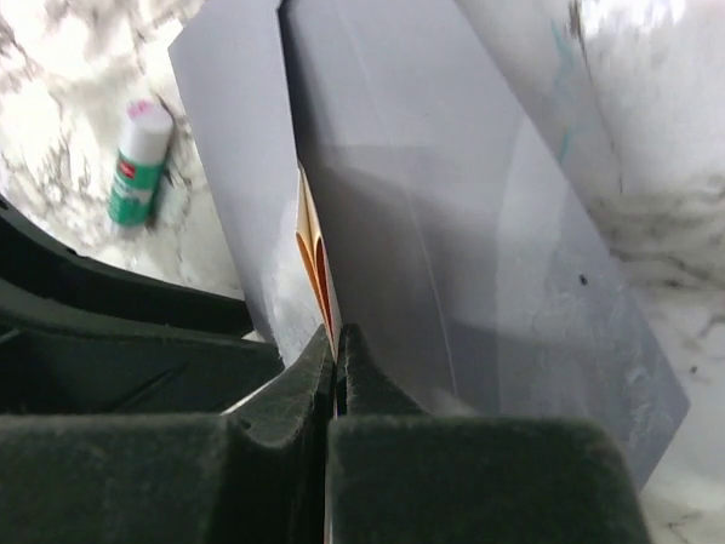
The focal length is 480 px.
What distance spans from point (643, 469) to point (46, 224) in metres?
0.432

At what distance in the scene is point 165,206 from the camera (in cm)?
24.8

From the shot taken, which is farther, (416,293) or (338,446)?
(416,293)

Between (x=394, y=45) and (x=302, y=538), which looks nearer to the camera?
(x=302, y=538)

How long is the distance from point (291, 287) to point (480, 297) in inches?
2.85

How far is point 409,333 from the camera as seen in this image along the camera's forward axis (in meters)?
0.162

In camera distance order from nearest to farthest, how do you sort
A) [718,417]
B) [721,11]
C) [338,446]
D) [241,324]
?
[338,446], [721,11], [718,417], [241,324]

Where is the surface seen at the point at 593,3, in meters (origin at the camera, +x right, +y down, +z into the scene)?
(0.050, -0.058, 0.101)

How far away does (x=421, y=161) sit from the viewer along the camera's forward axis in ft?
0.442

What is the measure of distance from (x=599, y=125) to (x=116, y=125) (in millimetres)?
241

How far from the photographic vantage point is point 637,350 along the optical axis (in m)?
0.115

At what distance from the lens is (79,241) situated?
1.139 ft

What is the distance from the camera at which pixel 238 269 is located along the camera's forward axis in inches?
8.23

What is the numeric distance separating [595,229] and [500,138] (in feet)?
0.105

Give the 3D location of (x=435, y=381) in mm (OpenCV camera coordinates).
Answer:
(25, 37, 162)

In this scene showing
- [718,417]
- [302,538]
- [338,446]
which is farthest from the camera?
[718,417]

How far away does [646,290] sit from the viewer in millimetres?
113

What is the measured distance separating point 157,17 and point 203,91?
0.050 meters

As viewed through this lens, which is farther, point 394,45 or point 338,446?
point 394,45

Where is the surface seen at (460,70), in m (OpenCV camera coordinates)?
(0.025, -0.051, 0.120)

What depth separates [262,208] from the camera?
17.9 cm

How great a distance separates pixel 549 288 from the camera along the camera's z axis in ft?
0.404

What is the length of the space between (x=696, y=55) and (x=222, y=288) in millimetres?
205
